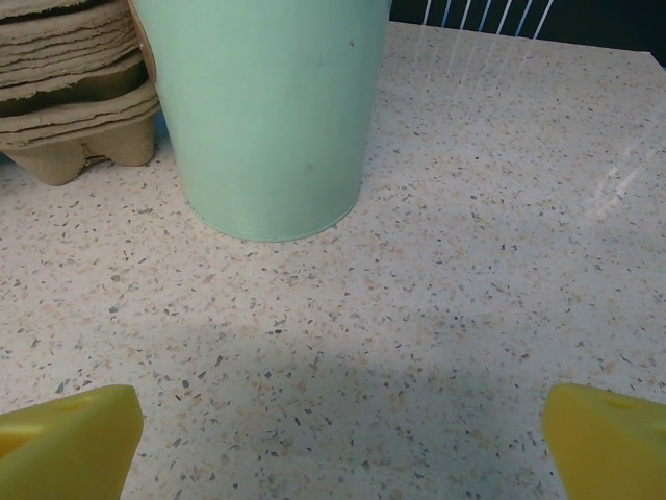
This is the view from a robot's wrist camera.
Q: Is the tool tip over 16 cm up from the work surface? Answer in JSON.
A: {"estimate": false}
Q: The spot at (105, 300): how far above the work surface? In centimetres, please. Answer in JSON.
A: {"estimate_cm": 0}
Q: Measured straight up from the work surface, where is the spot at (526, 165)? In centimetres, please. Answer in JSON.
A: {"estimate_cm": 0}
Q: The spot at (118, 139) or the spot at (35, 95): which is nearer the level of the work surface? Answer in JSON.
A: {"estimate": "spot at (118, 139)"}
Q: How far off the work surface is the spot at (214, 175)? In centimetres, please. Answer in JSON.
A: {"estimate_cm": 4}
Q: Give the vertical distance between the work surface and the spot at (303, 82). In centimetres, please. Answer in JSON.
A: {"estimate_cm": 9}
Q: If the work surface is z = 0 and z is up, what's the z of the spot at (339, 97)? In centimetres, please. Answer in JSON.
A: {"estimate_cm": 8}
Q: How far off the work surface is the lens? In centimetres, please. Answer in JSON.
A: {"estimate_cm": 16}
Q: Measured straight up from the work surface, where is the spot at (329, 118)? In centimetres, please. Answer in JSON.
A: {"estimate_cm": 7}
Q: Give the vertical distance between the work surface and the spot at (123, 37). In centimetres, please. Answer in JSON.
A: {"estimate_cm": 8}
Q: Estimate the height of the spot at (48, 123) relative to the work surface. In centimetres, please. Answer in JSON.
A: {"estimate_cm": 6}
